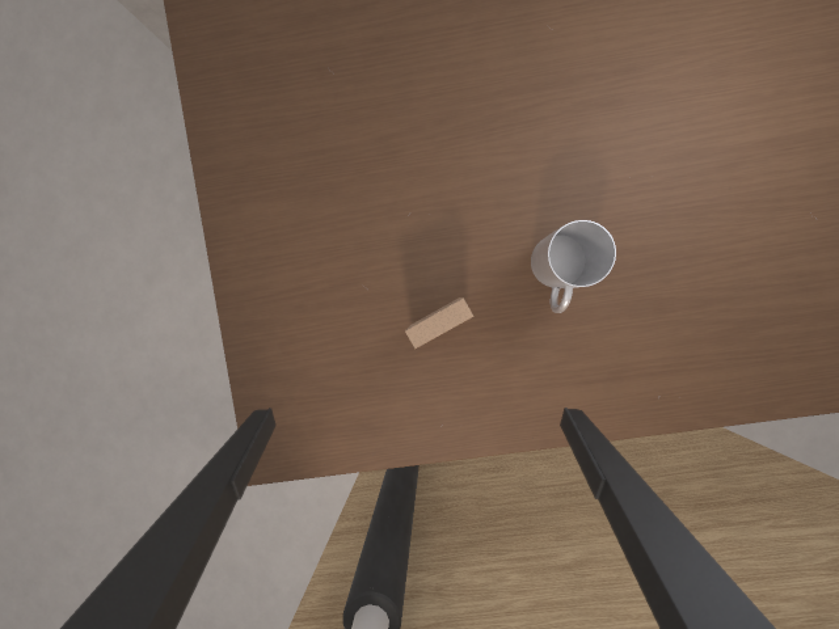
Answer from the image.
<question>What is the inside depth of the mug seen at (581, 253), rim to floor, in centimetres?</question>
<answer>about 8.2 centimeters</answer>
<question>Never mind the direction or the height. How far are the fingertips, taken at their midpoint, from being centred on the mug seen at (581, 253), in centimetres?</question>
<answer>about 20.6 centimeters</answer>
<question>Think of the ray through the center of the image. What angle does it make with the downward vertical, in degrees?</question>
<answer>about 4°</answer>
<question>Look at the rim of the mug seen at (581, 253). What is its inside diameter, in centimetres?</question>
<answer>about 7.7 centimeters</answer>
